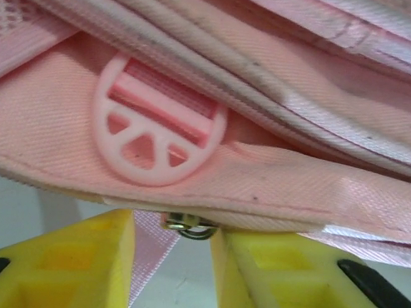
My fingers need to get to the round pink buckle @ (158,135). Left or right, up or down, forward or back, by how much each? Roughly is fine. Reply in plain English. To get to the round pink buckle @ (158,135): 0.00 m to the left, 0.03 m up and 0.00 m back.
